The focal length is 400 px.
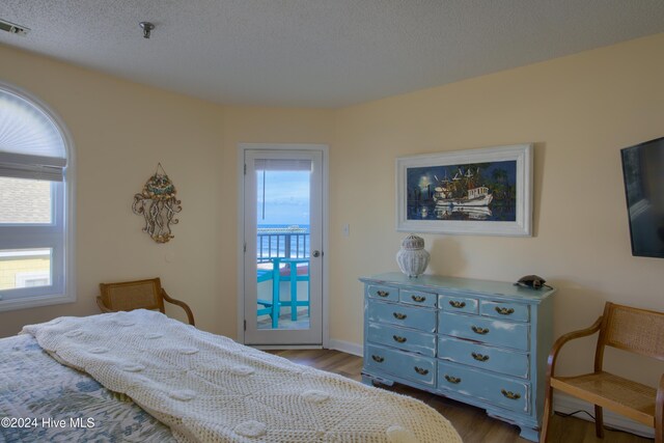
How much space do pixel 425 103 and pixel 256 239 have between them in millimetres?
2016

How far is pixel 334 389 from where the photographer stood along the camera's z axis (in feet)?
4.55

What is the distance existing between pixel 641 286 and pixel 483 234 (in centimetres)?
99

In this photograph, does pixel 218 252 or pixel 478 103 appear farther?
pixel 218 252

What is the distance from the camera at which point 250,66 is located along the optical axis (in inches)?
114

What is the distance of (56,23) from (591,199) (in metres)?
3.41

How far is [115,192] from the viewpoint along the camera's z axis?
3.17 metres

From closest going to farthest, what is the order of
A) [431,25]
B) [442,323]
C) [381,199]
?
1. [431,25]
2. [442,323]
3. [381,199]

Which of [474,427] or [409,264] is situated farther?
[409,264]

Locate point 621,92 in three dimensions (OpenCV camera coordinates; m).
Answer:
(1.81, -0.80, 2.49)

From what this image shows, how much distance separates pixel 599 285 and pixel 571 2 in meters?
1.69

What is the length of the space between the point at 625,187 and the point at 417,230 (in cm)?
148

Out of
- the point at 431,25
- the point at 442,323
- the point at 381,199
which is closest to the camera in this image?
the point at 431,25

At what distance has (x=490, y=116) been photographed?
304 centimetres

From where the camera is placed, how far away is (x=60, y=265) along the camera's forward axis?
2.91 m

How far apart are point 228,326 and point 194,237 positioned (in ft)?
3.12

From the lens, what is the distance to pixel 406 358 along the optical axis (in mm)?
2896

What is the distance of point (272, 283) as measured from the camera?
4000 mm

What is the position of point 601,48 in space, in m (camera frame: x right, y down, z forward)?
(1.72, -1.11, 2.55)

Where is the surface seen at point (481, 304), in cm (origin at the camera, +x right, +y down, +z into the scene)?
(96, 53, 256)

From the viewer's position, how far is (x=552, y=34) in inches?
93.3

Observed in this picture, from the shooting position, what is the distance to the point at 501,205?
9.61 ft

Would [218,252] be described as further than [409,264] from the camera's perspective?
Yes
